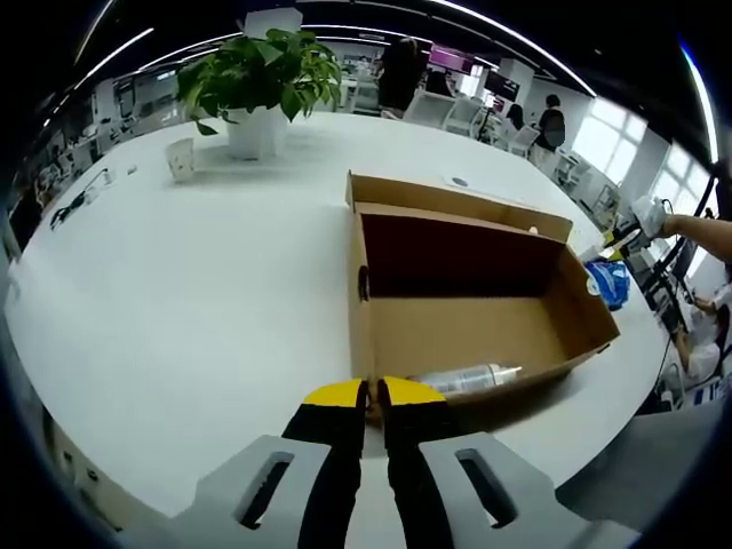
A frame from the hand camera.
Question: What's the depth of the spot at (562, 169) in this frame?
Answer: About 123.7 inches from the camera.

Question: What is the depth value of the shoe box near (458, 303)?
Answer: Depth: 10.1 inches.

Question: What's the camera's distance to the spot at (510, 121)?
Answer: It's 90.5 inches away.

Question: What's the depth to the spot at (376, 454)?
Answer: It's about 6.0 inches away.

